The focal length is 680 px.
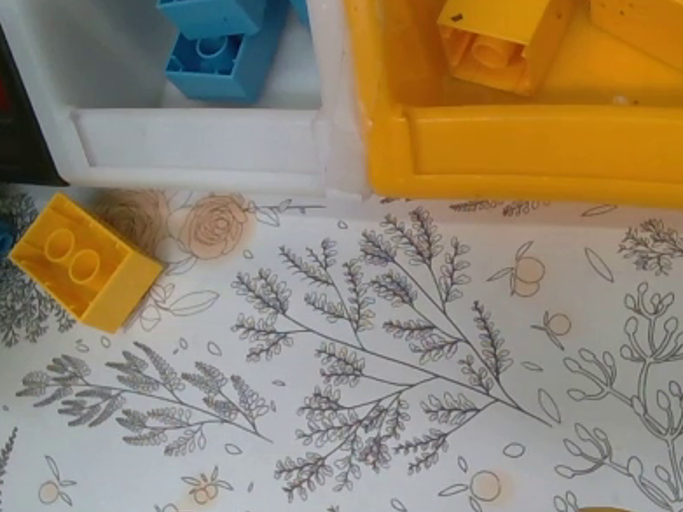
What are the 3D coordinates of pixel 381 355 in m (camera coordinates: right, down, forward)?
(0.014, 0.033, 0.227)

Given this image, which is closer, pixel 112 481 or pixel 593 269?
pixel 593 269

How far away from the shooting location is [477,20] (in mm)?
215

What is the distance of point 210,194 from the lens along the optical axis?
27.2cm

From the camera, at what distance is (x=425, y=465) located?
0.210 meters

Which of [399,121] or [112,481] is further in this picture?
[112,481]

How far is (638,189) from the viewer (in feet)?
0.606

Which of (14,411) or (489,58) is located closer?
(489,58)

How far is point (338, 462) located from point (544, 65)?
0.149 m

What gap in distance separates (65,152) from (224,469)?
0.412 feet

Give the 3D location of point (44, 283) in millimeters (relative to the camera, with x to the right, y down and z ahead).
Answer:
(-109, 10, 256)

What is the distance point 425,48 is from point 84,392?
176 mm

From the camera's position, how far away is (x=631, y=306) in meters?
0.205

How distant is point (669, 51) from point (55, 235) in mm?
227

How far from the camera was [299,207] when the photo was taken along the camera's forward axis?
0.841ft

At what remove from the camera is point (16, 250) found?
26.3 centimetres

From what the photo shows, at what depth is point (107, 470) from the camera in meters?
0.247

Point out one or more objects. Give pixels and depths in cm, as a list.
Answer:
- orange-yellow bin (586, 145): 18.4 cm
- white bin (193, 128): 22.9 cm
